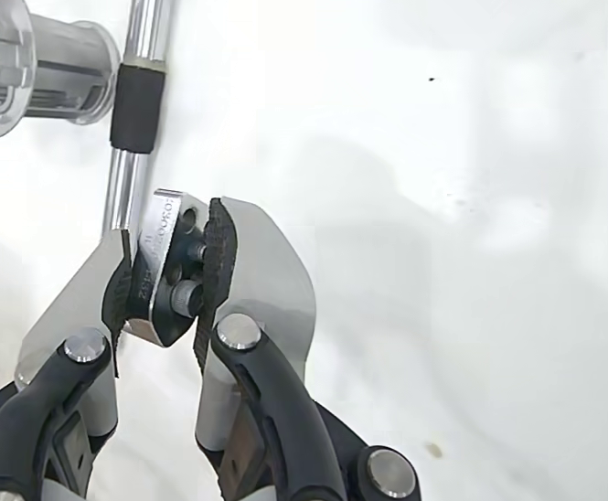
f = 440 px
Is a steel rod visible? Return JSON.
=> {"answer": true}
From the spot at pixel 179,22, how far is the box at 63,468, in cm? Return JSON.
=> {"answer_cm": null}
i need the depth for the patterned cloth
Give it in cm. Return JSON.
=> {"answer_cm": null}
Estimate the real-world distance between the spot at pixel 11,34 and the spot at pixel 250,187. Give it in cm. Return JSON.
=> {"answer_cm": 9.8}
